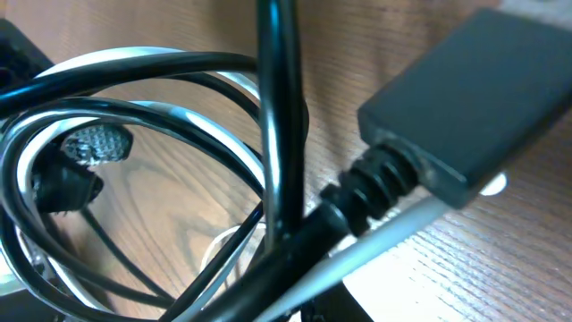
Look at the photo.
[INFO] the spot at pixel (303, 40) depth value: 183 millimeters.
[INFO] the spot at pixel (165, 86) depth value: 268 millimeters.
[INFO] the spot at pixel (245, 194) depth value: 210 millimeters.
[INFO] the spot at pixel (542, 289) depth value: 117 millimeters.
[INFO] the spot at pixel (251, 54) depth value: 206 millimeters.
